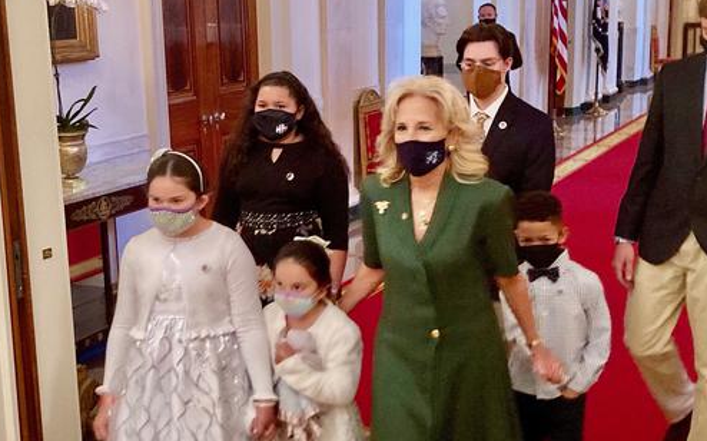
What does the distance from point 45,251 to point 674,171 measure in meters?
1.96

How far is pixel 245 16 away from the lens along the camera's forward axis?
7.09m

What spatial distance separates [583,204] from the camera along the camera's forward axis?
8.27 m

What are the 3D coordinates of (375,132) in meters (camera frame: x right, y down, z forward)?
(0.17, -0.68, 8.31)

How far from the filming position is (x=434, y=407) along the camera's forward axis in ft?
8.62

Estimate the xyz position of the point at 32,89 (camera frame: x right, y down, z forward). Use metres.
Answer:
(-0.92, -0.38, 3.06)

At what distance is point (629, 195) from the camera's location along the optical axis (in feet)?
11.7

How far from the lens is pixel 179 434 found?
2.76 m

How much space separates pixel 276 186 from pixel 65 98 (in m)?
2.44

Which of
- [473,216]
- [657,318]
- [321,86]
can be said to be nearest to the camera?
[473,216]

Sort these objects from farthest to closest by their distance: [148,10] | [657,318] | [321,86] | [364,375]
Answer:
1. [321,86]
2. [148,10]
3. [364,375]
4. [657,318]

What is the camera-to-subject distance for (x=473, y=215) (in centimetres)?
252

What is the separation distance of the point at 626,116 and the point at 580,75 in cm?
93

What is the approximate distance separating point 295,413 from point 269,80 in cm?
109

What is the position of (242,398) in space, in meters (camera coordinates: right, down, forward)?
(-0.29, 0.47, 2.82)

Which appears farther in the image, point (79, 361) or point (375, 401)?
point (79, 361)

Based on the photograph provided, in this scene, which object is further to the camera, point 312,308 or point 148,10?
point 148,10

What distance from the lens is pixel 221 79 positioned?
6852 mm

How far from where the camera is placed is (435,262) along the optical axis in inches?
99.4

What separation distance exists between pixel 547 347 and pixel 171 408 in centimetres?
103

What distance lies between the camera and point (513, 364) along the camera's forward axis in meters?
3.10

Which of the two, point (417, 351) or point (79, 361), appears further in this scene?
point (79, 361)

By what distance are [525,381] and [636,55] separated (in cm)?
1627
